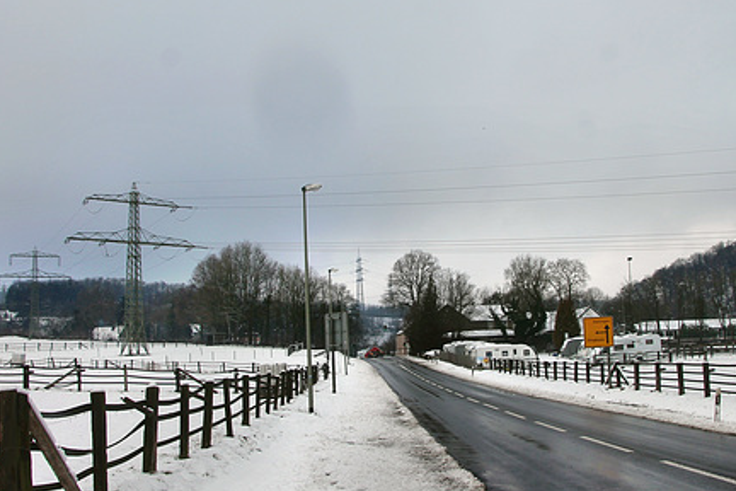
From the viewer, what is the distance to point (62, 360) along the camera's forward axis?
210 ft

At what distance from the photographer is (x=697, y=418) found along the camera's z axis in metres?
17.6

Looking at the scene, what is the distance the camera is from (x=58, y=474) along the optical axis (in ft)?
22.0

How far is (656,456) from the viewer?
460 inches

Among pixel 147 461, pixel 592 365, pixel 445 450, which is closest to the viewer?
pixel 147 461

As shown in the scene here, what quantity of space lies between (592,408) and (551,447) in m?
10.4

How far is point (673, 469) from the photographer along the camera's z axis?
33.7ft

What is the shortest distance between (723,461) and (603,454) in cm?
216

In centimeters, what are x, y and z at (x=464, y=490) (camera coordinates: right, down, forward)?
(148, 372, 959)

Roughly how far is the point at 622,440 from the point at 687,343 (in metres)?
69.7

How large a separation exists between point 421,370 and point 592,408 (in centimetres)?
4306

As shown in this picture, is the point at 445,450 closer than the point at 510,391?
Yes

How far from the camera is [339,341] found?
33.2 meters

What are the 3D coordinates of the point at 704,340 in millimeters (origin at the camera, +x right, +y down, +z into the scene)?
(41429, 11731, 75021)

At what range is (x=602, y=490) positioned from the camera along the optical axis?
907 centimetres

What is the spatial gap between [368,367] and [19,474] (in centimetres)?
6819

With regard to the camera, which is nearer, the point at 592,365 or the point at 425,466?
the point at 425,466

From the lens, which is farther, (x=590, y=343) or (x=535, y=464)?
(x=590, y=343)

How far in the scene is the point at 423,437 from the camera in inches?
642

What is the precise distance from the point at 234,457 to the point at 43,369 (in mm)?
45593

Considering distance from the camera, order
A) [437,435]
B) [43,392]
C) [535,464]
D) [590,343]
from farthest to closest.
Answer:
[43,392]
[590,343]
[437,435]
[535,464]

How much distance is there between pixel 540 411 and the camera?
2193 cm

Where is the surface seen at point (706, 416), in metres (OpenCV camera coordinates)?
(9.85, 5.01, 17.74)
